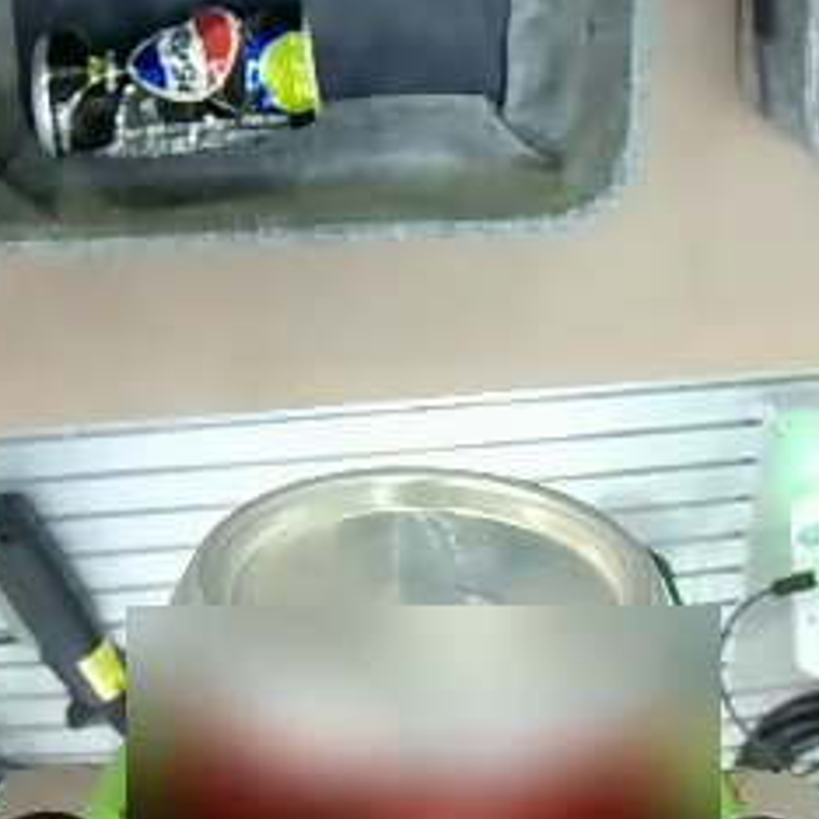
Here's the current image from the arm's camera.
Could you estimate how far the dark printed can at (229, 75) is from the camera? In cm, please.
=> About 48.0 cm.
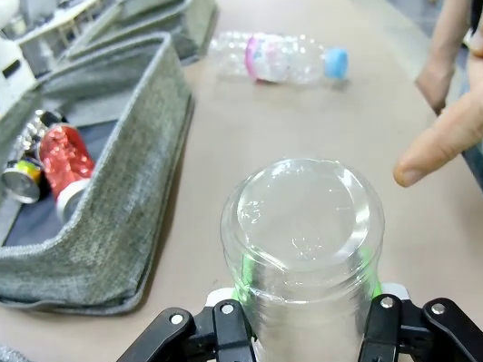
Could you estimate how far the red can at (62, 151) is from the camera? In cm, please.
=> About 24.5 cm.
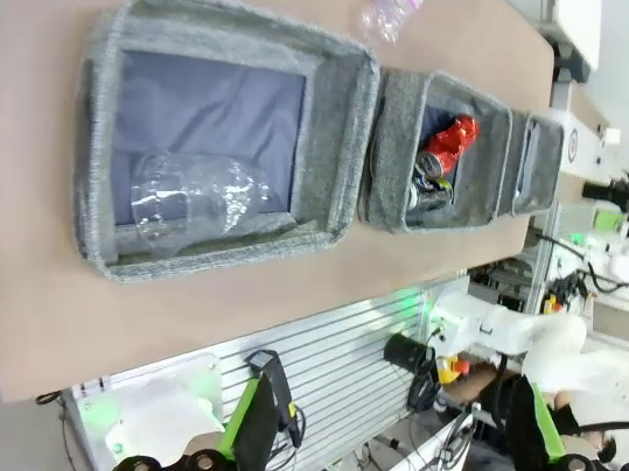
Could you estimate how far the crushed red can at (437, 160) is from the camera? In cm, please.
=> About 60.1 cm.
